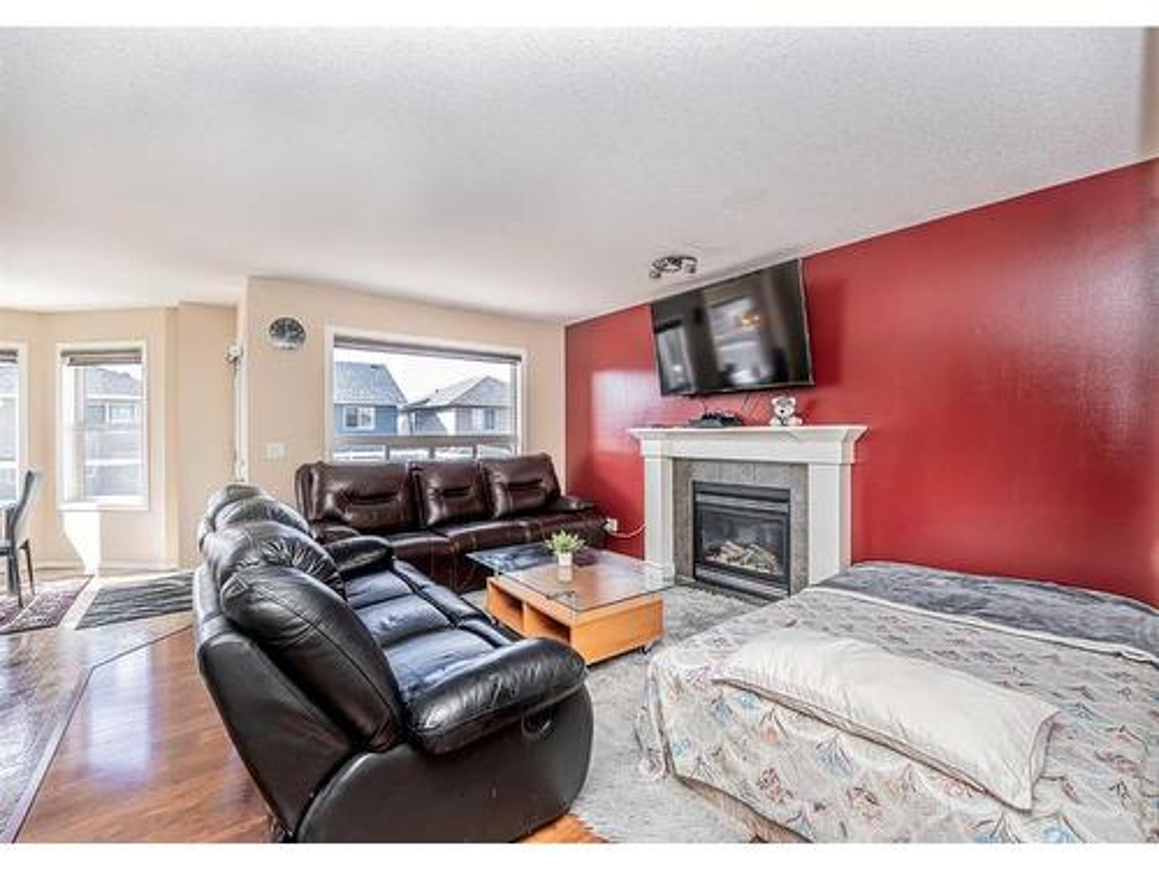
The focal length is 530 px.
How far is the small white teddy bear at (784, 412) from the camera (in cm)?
356.4
